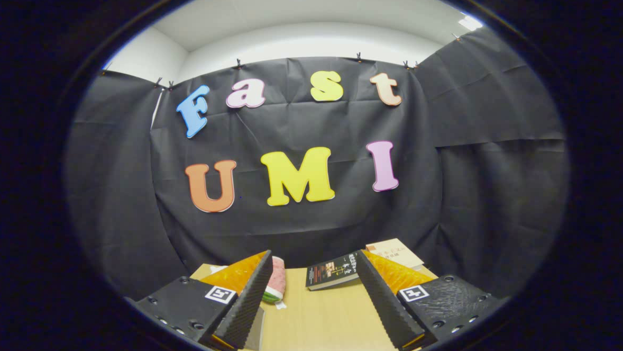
- Depth to point (x=317, y=157), please. Round it. Answer in a sentence.
- It's roughly 87 cm from the lens.
- Am I right that point (x=387, y=88) is closer to the camera than the watermelon-slice toy at (x=275, y=281), or not? Yes or no?
- no
- From the camera, how far is point (x=174, y=187)? Round it. Tell me briefly.
- 81 cm from the camera.
- Based on this photo, what's the distance between point (x=320, y=107) and the watermelon-slice toy at (x=275, y=281)? Round it. Tell me briefly.
- About 97 cm, straight-line.
- how far between point (x=174, y=187) and point (x=191, y=192)
Round it. Tell me briefly.
- Estimated: 15 cm.
- distance from camera to point (x=320, y=107)? Round it. Answer in a sentence.
- It's roughly 87 cm from the lens.
- What's the camera's distance to point (x=256, y=111)? Round it. Tell me briefly.
- Approximately 85 cm.
